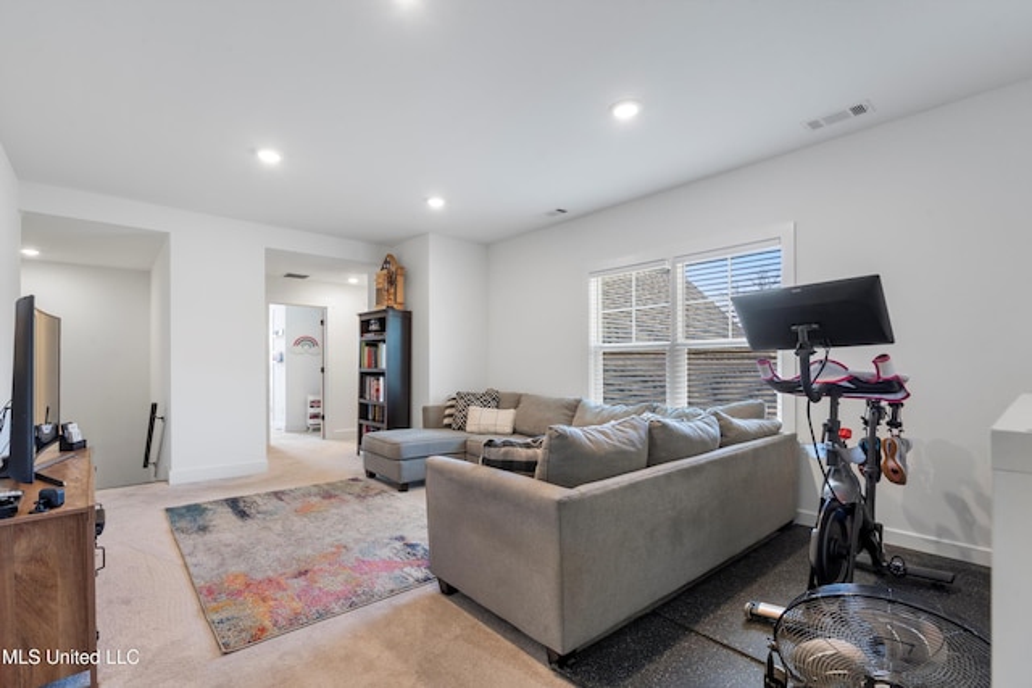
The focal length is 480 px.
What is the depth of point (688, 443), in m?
2.314
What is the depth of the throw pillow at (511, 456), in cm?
208.2
